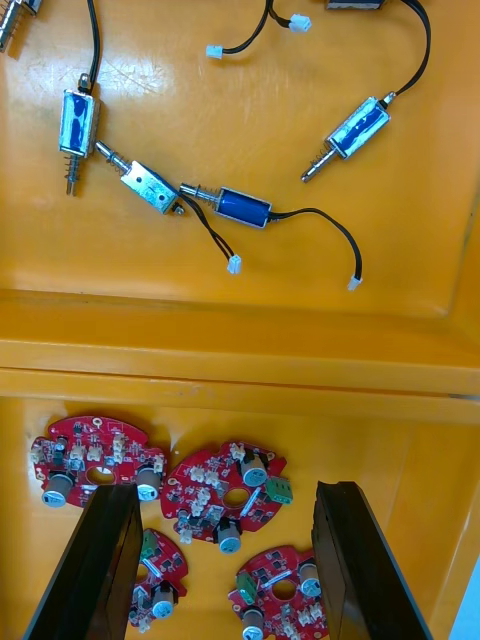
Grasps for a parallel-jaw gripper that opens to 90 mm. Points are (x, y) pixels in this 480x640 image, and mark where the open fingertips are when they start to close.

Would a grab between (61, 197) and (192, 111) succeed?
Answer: No

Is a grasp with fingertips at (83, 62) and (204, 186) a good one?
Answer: No

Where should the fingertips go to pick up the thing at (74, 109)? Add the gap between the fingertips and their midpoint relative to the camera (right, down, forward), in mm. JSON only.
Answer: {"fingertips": [[59, 98], [186, 208]], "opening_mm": 87, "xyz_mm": [-58, -85, 216]}

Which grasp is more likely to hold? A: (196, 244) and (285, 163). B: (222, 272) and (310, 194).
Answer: A

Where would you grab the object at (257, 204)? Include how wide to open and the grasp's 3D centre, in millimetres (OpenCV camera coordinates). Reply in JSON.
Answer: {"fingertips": [[214, 232], [235, 169]], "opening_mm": 37, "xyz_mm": [-3, -62, 225]}

